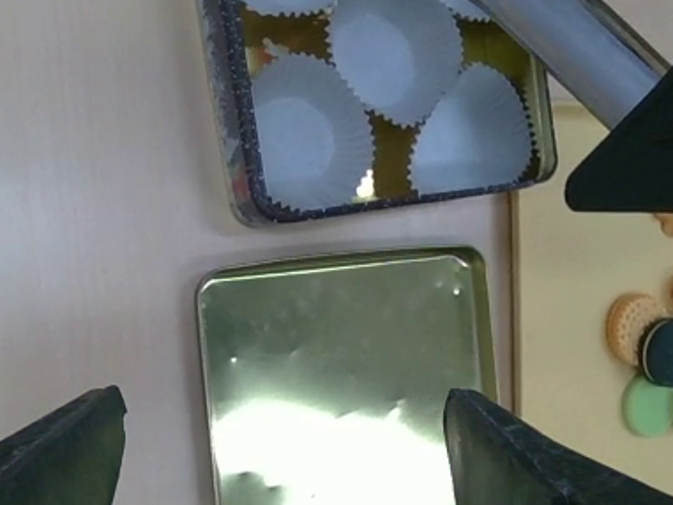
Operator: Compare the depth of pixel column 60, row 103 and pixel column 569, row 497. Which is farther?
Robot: Pixel column 60, row 103
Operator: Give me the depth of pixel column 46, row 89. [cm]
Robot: 33.0 cm
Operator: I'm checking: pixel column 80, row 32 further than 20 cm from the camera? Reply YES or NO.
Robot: YES
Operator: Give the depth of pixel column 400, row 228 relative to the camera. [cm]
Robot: 40.3 cm
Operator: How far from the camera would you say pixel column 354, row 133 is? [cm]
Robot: 36.0 cm
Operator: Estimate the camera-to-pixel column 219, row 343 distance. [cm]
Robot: 35.7 cm
